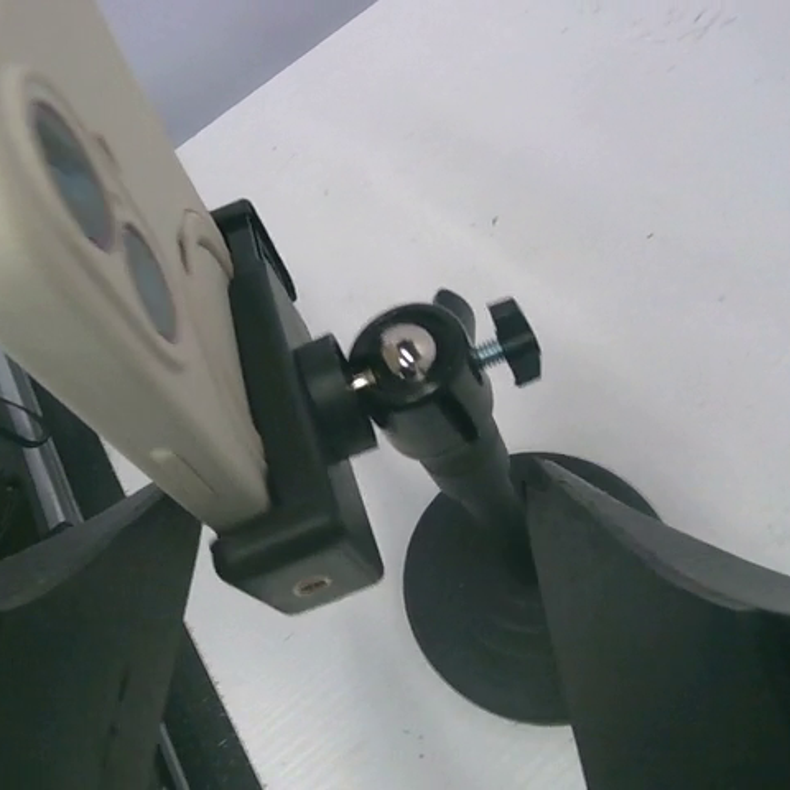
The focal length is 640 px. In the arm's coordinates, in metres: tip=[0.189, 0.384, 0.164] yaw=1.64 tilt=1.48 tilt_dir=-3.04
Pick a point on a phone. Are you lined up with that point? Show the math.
Phone: pixel (22, 171)
Spot straight below the gripper: (363, 479)
Gap right in the picture ≈ 0.001 m
Gap up in the picture ≈ -0.016 m (measured parallel to the ground, though from here the point appears above the landing spot)
Picture right, in the arm's axes = (cos(yaw), sin(yaw)) = (cos(1.64), sin(1.64)) = (-0.069, 0.998)
Picture up, in the arm's axes = (-sin(yaw), cos(yaw)) = (-0.998, -0.069)
Move = gap right × picture right + gap up × picture up = 0.001 × (-0.069, 0.998) + (-0.016) × (-0.998, -0.069) = (0.016, 0.002) m
New position = tip + move = (0.189, 0.384) + (0.016, 0.002) = (0.205, 0.386) m
Length of the move = √(0.016² + 0.002²) = 0.016 m
Lined up (within 0.02 m)? 0.016 < 0.02, so yes
